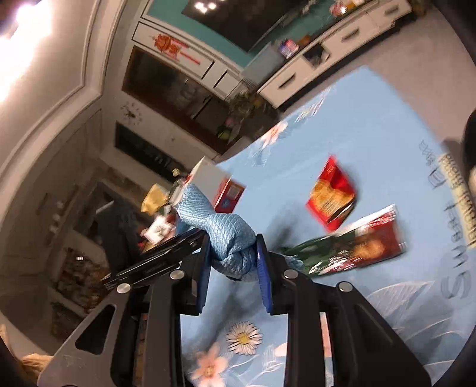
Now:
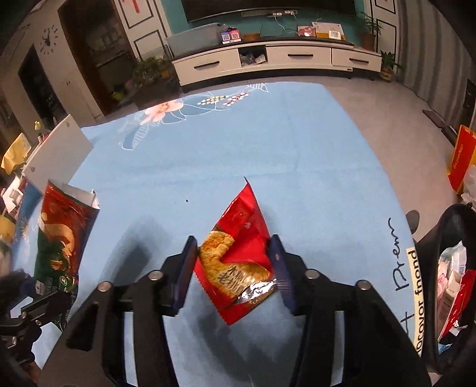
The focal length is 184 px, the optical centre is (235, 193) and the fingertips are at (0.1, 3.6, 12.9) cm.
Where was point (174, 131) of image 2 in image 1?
[288, 142]
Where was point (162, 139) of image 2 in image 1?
[282, 150]
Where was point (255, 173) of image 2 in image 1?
[342, 147]
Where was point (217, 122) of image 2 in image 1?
[313, 125]
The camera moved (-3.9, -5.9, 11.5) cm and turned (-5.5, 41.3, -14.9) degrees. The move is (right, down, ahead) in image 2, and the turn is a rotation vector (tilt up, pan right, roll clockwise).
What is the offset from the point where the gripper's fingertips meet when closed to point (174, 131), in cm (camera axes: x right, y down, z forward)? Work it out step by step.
In image 1: (288, 142)
Lens distortion: too large to triangulate
Estimated depth ≈ 27.8 cm
Right of the camera ≈ -10.1 cm
Down from the camera ≈ -10.2 cm
From the fingertips = (right, down, depth) − fingertips = (-10.1, -10.2, 27.8) − (0.1, 3.6, 12.9) = (-10.2, -13.8, 14.9) cm
Is that point where the fingertips would close? no
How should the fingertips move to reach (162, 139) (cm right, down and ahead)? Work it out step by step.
In image 1: (282, 150)
Lens distortion: too large to triangulate
Estimated depth ≈ 27.2 cm
Right of the camera ≈ -11.9 cm
Down from the camera ≈ -8.8 cm
From the fingertips = (right, down, depth) − fingertips = (-11.9, -8.8, 27.2) − (0.1, 3.6, 12.9) = (-12.0, -12.4, 14.3) cm
Is that point where the fingertips would close? no
